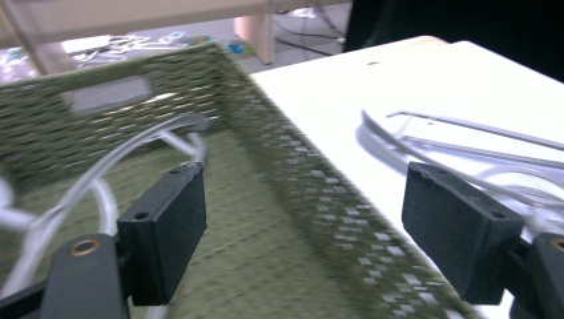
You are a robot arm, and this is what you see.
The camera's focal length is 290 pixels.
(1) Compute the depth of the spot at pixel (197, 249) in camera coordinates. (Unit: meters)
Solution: 0.279 meters.
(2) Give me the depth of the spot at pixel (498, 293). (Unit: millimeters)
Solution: 70 millimeters.
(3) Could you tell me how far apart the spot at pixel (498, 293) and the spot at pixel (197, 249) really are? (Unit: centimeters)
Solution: 25.4 centimeters.
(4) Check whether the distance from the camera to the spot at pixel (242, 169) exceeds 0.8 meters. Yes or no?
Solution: No.
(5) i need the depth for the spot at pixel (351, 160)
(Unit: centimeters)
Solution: 38.2 centimeters.
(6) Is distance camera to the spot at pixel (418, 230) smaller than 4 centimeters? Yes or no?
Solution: No.
